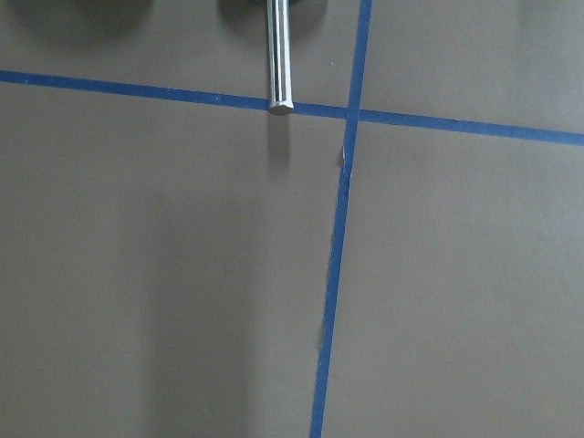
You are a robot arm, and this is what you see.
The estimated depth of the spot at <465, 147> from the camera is 357 mm.
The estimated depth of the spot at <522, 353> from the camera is 353 mm.
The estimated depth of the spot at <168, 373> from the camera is 358 mm.
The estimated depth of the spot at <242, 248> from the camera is 359 mm.
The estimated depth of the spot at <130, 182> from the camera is 362 mm.
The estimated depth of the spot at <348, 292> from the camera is 357 mm.
